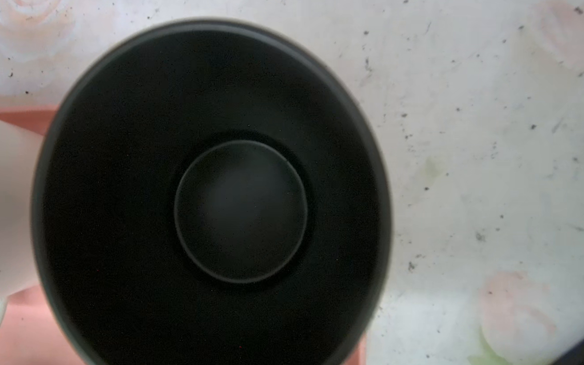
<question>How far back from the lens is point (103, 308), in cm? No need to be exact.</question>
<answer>7 centimetres</answer>
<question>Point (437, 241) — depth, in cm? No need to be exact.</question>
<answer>17 centimetres</answer>
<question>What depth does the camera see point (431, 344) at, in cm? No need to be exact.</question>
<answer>16 centimetres</answer>
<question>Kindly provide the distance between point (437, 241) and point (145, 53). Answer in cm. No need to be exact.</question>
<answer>16 centimetres</answer>
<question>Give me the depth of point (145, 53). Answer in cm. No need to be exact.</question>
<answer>7 centimetres</answer>
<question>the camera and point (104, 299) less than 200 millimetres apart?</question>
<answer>Yes</answer>
